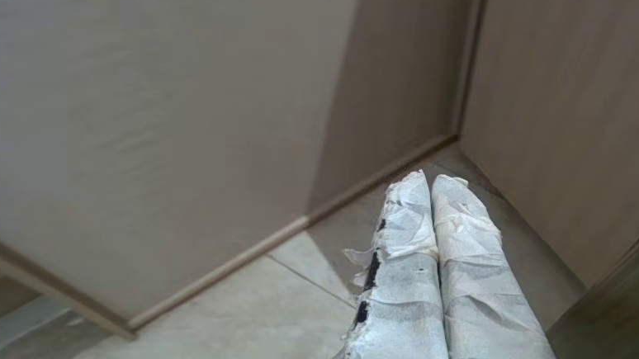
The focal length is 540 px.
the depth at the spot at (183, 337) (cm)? Around 92.0 cm.
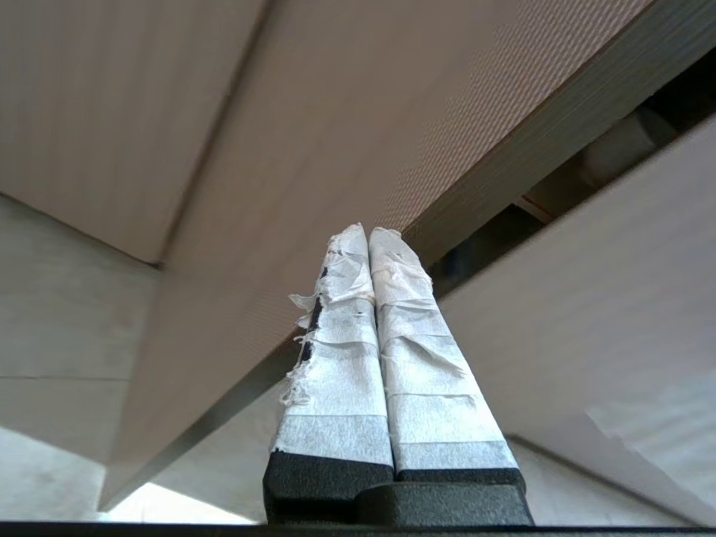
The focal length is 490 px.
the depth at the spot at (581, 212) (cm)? Around 59.4 cm.
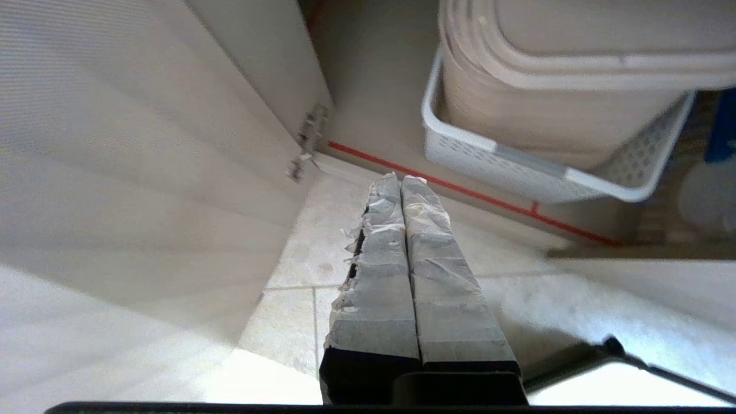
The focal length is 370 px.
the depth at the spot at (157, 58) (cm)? Around 21.8 cm.
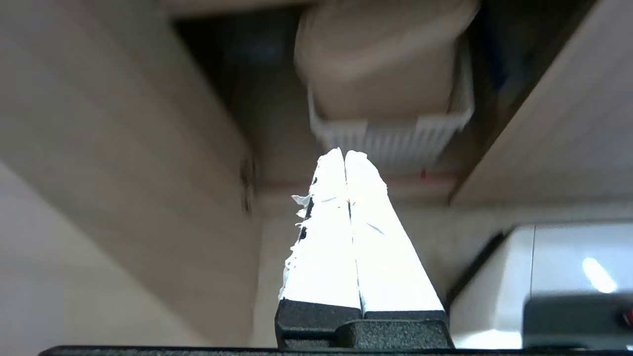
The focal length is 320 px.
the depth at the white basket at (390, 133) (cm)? Around 54.1 cm.
